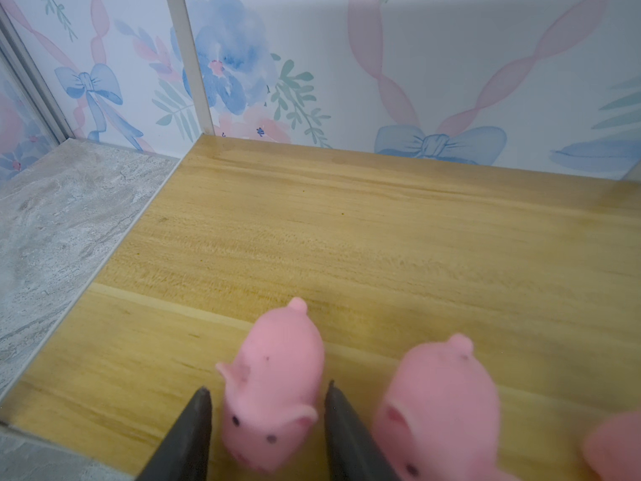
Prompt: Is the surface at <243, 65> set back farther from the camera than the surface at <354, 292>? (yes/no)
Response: Yes

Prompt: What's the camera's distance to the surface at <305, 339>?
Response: Approx. 9.5 cm

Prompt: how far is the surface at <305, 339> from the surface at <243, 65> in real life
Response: Approx. 38.5 cm

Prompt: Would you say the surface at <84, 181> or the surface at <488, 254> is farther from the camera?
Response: The surface at <84, 181>

